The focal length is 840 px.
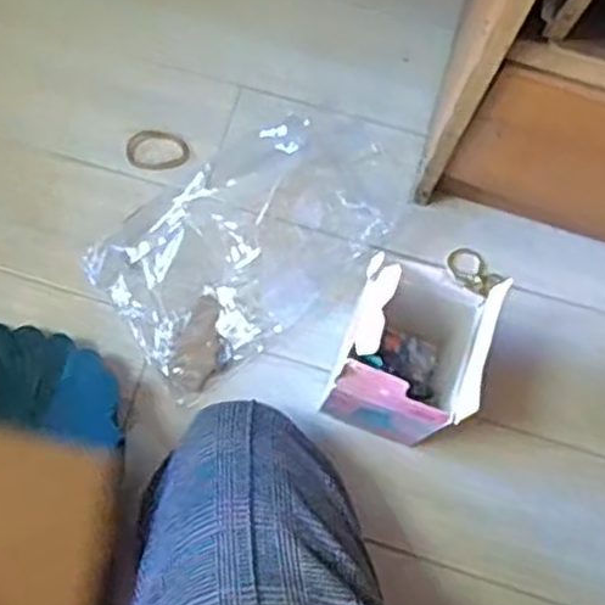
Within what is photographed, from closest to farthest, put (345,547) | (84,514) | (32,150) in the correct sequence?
(84,514)
(345,547)
(32,150)

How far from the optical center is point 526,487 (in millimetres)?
767

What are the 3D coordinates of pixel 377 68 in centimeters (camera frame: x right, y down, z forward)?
(8.0, -24.8, 87.8)

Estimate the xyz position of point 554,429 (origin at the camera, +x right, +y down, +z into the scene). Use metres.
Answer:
(0.225, 0.112, 0.791)

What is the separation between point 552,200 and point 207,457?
388 millimetres

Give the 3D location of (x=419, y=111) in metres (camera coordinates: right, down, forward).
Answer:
(0.120, -0.198, 0.863)

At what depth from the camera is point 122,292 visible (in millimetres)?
778

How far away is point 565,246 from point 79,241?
0.472 m

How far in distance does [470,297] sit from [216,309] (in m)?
0.246

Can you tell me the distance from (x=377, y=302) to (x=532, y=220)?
31.8 centimetres

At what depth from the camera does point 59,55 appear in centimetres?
85.2

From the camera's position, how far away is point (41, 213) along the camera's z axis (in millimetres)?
803

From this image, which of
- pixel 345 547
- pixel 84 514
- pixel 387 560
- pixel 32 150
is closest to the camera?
pixel 84 514

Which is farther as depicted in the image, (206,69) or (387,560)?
(206,69)

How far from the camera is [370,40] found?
87.9cm

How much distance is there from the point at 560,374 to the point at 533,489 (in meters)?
0.111

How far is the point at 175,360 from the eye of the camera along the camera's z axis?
76.9 cm

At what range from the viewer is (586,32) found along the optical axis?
0.578 metres

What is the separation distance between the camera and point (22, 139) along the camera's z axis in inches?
32.46

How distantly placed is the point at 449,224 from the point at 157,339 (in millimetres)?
303

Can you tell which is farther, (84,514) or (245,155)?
(245,155)

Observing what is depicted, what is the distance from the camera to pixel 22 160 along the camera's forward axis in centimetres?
81.8

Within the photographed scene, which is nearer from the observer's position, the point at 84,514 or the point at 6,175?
the point at 84,514
